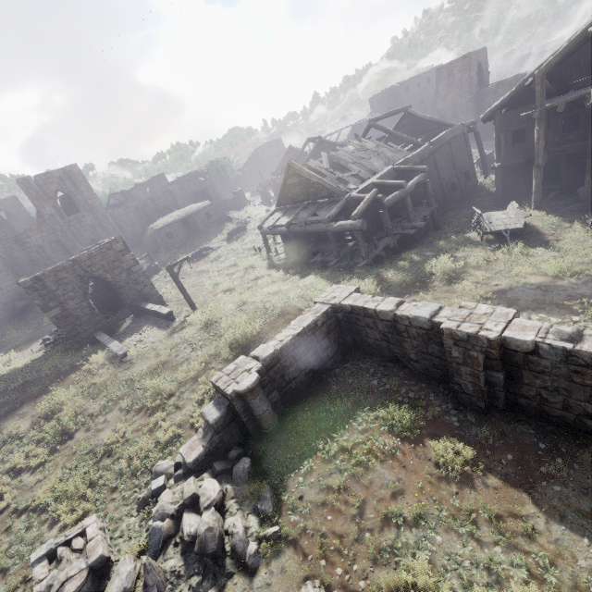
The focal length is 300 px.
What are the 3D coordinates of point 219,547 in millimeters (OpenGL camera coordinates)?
(-1617, -5323, -6273)

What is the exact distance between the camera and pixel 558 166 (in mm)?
21734

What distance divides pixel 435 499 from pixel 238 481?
4686 mm

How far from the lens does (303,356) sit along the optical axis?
1020cm

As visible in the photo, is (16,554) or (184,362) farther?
(184,362)

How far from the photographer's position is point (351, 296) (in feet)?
35.2

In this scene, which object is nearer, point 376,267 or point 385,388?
point 385,388

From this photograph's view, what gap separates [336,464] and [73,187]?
41.3 metres

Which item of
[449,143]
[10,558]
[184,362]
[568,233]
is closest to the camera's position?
[10,558]

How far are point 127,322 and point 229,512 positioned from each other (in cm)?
1745

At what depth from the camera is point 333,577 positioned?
562 centimetres

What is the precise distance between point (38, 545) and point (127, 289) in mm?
15030

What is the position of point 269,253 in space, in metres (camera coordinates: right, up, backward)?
(-2.34, 3.73, -26.23)

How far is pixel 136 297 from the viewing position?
67.6 ft

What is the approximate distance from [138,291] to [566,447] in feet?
73.4

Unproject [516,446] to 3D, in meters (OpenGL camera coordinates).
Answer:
(5.10, -3.47, -6.84)

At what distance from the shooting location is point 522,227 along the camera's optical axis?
15188mm

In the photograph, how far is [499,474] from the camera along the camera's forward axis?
641 cm

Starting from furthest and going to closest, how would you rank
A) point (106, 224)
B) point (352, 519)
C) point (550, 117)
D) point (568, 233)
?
point (106, 224) > point (550, 117) > point (568, 233) > point (352, 519)

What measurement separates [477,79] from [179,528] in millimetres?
53702

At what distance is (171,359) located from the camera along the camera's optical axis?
1383 centimetres

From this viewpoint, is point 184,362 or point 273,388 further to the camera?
point 184,362

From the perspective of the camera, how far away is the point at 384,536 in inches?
237
